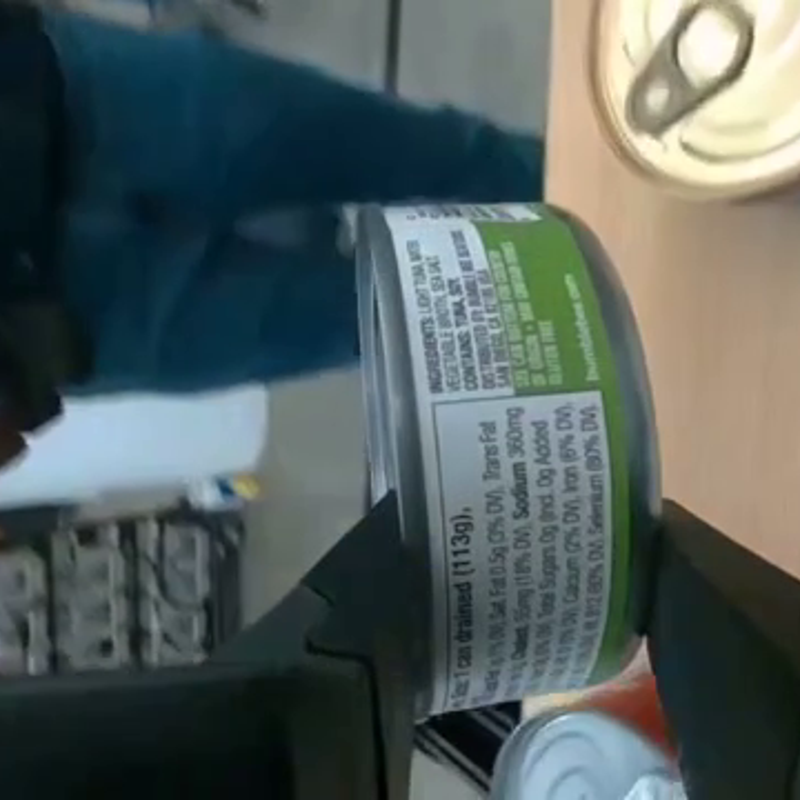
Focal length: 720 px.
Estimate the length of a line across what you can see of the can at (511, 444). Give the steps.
Actual size ≈ 6.8 cm
Edge pixels: (493, 205), (530, 694)
Apparent size = √((530 - 493)² + (694 - 205)²) = 490 px
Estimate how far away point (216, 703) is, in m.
0.034
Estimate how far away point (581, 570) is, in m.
0.089
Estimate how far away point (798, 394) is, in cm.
19.0
